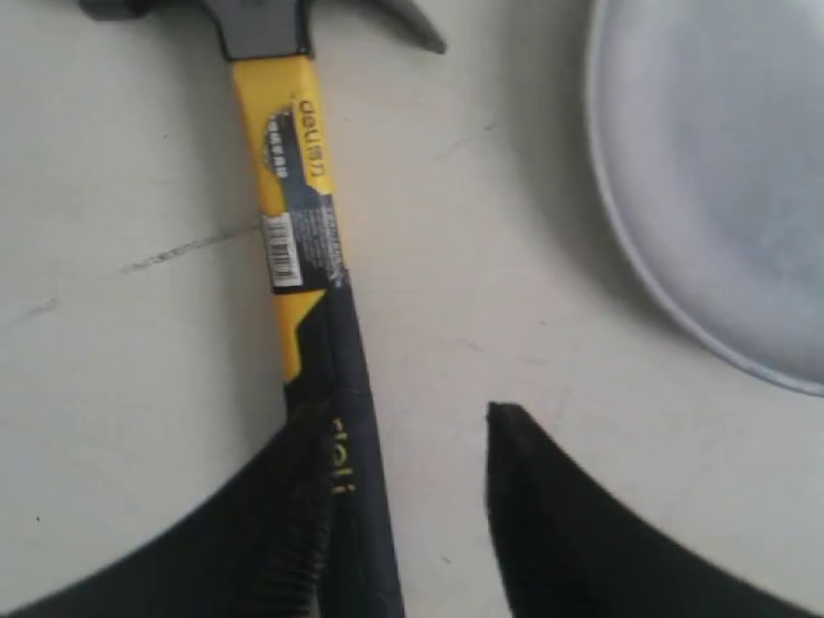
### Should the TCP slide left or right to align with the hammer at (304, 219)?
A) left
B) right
A

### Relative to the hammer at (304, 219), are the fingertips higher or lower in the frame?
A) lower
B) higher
A

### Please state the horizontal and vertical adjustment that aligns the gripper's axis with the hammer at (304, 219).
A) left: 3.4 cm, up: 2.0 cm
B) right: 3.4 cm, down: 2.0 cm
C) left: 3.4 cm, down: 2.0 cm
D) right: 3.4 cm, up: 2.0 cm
A

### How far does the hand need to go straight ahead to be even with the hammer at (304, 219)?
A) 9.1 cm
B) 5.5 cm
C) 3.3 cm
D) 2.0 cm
A

